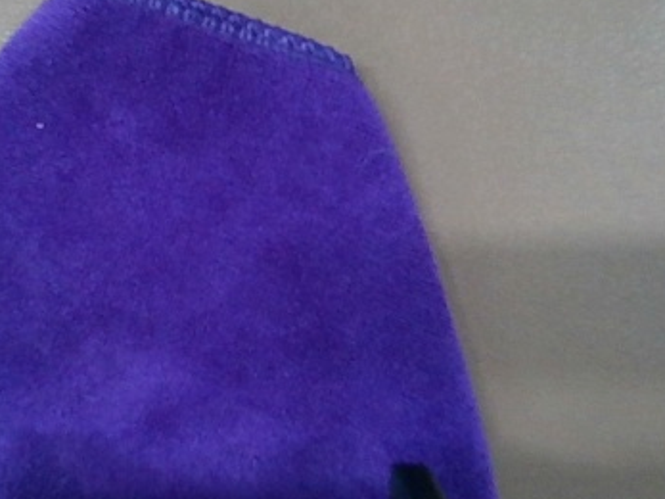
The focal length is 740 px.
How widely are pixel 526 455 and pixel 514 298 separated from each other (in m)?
0.037

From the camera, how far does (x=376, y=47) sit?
174 mm

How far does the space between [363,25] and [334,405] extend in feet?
0.290

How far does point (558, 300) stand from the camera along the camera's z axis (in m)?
0.182

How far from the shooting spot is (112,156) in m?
0.167

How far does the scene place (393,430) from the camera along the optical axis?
176 millimetres

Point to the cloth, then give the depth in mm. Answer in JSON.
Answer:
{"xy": [131, 321], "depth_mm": 172}

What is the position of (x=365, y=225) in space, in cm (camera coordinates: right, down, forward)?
(0.7, -0.6, 17.3)

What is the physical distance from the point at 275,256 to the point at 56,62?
2.64 inches

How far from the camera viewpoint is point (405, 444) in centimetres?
17.6

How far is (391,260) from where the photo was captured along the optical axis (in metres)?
0.175

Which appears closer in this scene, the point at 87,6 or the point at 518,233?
the point at 87,6

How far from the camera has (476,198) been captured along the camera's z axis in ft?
0.585

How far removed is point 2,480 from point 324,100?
0.115 meters

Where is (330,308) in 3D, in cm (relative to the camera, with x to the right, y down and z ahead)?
(-0.1, 1.3, 17.4)

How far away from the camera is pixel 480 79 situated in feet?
0.576
